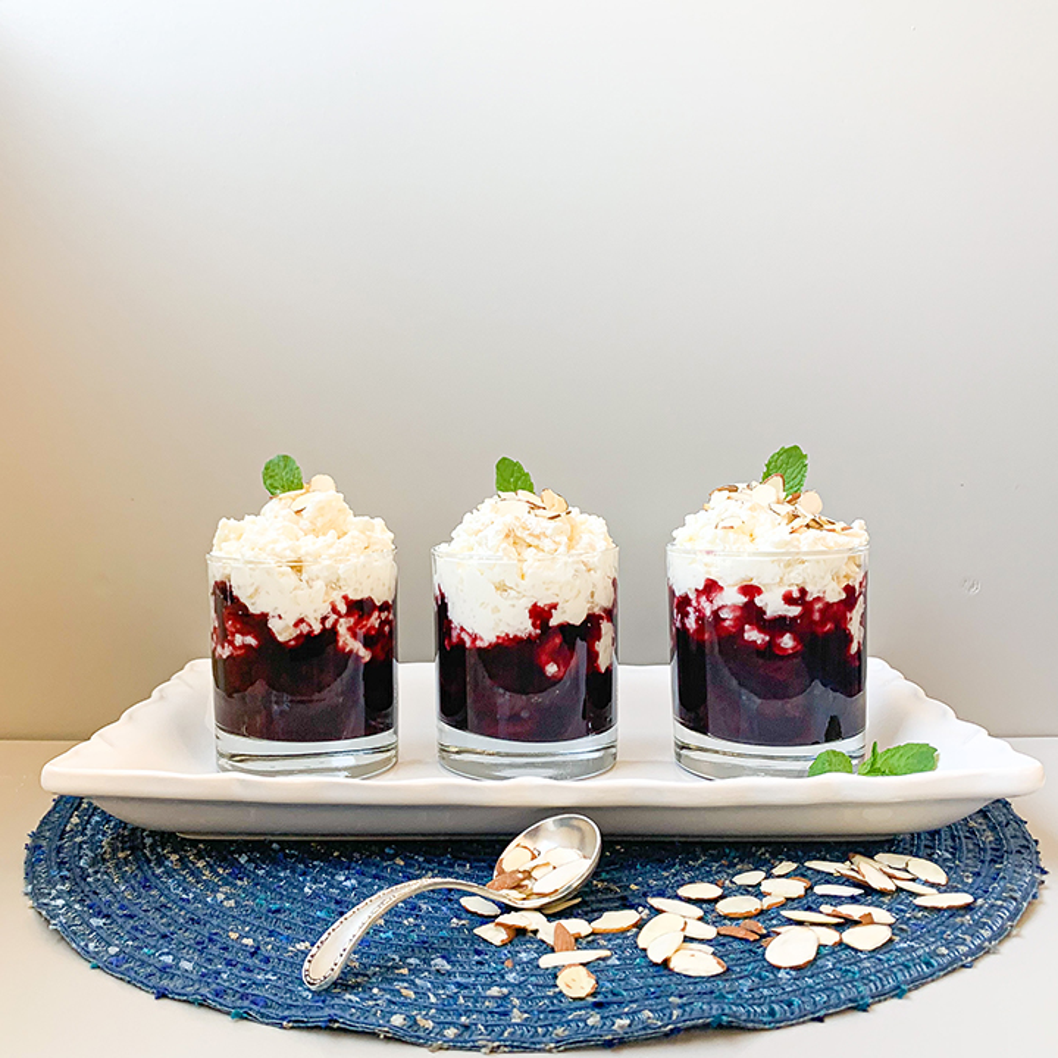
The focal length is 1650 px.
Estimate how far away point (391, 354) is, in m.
0.804
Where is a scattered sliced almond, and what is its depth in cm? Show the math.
Pixel: (572, 957)
Opposite edges: (537, 961), (609, 952)
Span in the image = sqrt((609 - 537)**2 + (961 - 952)**2) = 73 px
Actual span ~ 2.3 cm
Distance = focal length * actual span / span in the image = 1650 * 2.3 / 73 = 52.0 cm
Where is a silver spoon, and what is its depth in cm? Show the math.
Pixel: (387, 898)
Opposite edges: (301, 969), (598, 833)
Span in the image = sqrt((598 - 301)**2 + (969 - 833)**2) = 327 px
Actual span ~ 10.6 cm
Distance = focal length * actual span / span in the image = 1650 * 10.6 / 327 = 53.5 cm
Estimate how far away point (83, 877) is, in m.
0.602
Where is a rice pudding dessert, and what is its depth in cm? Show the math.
Pixel: (767, 632)
Opposite edges: (764, 773), (770, 476)
Span in the image = sqrt((770 - 764)**2 + (773 - 476)**2) = 297 px
Actual span ~ 11.8 cm
Distance = focal length * actual span / span in the image = 1650 * 11.8 / 297 = 65.6 cm
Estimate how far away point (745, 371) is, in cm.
80.4
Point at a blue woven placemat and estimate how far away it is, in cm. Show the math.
Pixel: (459, 974)
Opposite edges: (33, 901), (995, 938)
Span in the image = sqrt((995 - 33)**2 + (938 - 901)**2) = 963 px
Actual span ~ 32.1 cm
Distance = focal length * actual span / span in the image = 1650 * 32.1 / 963 = 55.0 cm
